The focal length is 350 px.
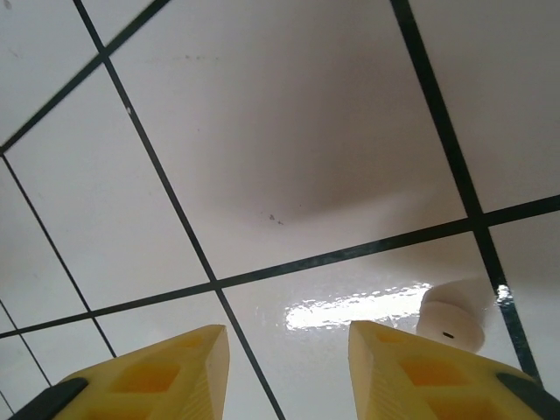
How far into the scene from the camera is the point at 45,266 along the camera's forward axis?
0.659 feet

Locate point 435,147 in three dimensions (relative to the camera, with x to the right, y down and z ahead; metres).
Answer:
(0.042, -0.018, 0.092)

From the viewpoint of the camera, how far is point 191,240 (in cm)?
14.2

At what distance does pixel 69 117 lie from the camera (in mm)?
150

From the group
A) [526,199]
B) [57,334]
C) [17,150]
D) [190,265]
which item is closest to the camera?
[526,199]

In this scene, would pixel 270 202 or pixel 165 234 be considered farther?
pixel 165 234

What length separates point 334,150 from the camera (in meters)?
0.10

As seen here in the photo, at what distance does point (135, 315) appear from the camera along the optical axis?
177mm

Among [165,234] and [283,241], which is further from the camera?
[165,234]

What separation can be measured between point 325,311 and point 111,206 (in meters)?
0.11

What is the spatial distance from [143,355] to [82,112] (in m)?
0.12

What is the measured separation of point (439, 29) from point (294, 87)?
0.04m

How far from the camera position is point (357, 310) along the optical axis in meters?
0.12

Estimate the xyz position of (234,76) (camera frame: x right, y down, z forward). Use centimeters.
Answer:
(-1.4, -4.4, 11.0)

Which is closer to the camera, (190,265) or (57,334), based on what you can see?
(190,265)

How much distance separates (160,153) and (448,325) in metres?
0.12

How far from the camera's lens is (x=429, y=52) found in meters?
0.09

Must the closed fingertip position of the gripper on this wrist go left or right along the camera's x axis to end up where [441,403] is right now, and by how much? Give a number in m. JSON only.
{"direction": "right", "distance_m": 0.025}

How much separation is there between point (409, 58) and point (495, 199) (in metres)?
0.04

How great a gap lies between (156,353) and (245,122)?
0.243 feet

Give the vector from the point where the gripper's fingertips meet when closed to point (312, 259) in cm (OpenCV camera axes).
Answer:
(0.9, -1.9, 2.7)

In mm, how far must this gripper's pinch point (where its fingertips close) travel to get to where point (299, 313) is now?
38

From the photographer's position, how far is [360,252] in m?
0.11

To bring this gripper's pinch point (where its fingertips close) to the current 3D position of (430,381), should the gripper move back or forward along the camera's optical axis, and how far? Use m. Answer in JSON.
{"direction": "back", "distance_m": 0.022}

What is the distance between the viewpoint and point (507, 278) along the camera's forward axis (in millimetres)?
95

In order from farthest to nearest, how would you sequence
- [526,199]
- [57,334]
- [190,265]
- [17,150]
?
[57,334] → [17,150] → [190,265] → [526,199]

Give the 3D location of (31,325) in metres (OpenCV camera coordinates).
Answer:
(-0.170, 0.076, 0.234)
